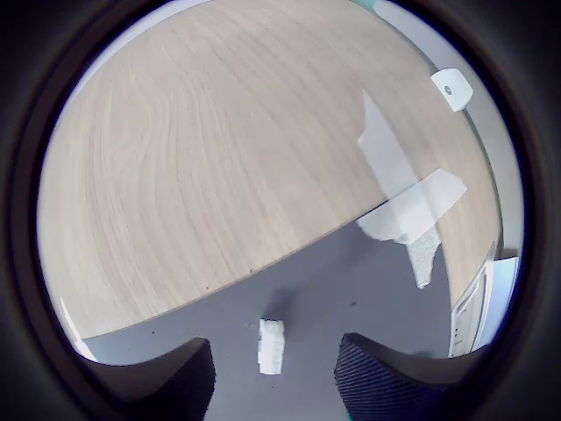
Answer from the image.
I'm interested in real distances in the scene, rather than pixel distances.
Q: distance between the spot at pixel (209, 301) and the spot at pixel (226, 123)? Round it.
approximately 0.10 m
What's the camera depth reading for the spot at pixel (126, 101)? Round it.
approximately 0.12 m
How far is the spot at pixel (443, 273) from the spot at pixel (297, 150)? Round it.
approximately 0.13 m
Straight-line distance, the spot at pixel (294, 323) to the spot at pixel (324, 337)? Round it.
approximately 0.02 m
